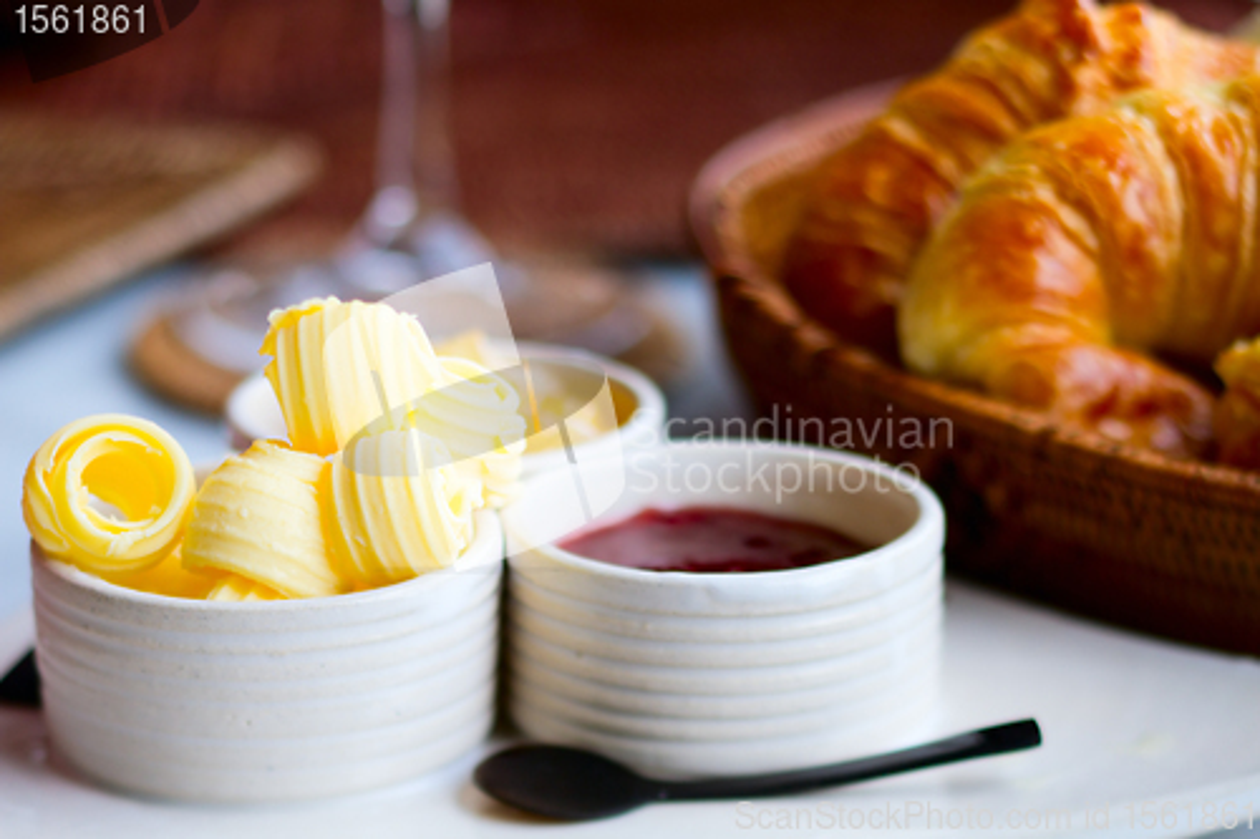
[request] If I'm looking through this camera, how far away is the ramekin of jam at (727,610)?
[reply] Along the camera's viewing axis, the ramekin of jam at (727,610) is 0.314 m out.
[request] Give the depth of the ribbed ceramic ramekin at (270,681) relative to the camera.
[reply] The distance between the lens and the ribbed ceramic ramekin at (270,681) is 0.305 m.
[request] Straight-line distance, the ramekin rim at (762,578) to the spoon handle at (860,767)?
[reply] The Euclidean distance from the ramekin rim at (762,578) to the spoon handle at (860,767) measures 0.034 m.
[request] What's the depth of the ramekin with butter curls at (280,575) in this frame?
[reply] Looking through the camera, the ramekin with butter curls at (280,575) is about 0.305 m away.
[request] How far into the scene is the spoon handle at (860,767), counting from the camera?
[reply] The picture puts the spoon handle at (860,767) at a depth of 0.316 m.
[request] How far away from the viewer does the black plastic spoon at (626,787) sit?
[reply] The range from the camera to the black plastic spoon at (626,787) is 0.315 m.
